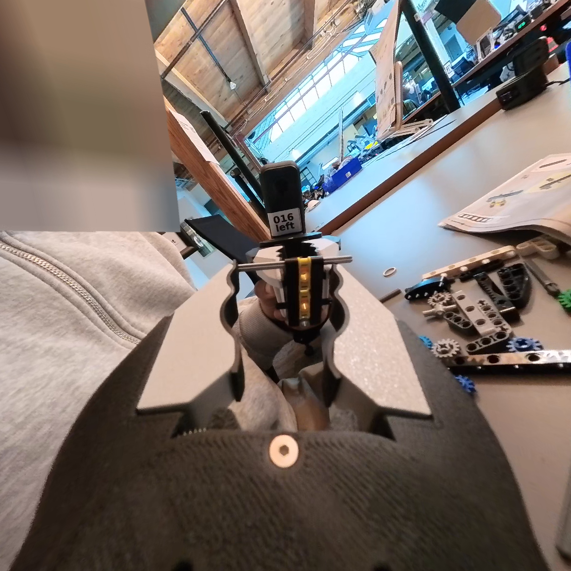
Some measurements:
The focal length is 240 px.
Operator: From where this photo was taken, how far away is the surface at x=537, y=13, in millimetres? A rough figure will do. Leave out the unit.
Robot: 1528
Operator: Work out how far the assembly at x=304, y=290 is from the camera's viewpoint. (in millimetres) A rough figure will do. Leave out the unit.
Robot: 153
Operator: Please report the distance between the lens and the surface at x=202, y=399. (in millimetres) A rough figure will do. Leave out the unit.
Robot: 64
Operator: Give me the depth of the surface at x=160, y=372. (in millimetres) A rough figure will do. Leave out the unit.
Robot: 70
Operator: Is the surface at x=259, y=337 more in the foreground than the surface at x=267, y=528? Reply YES or NO.
Robot: NO
